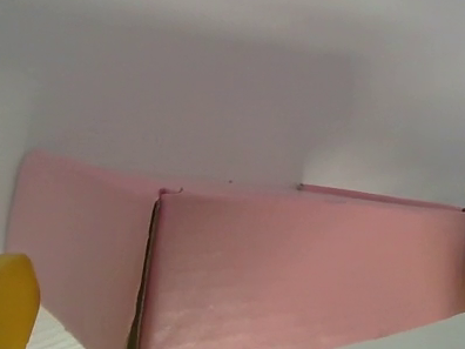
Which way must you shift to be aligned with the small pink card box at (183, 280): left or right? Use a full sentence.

To line up with the small pink card box at (183, 280), the gripper must shift left.

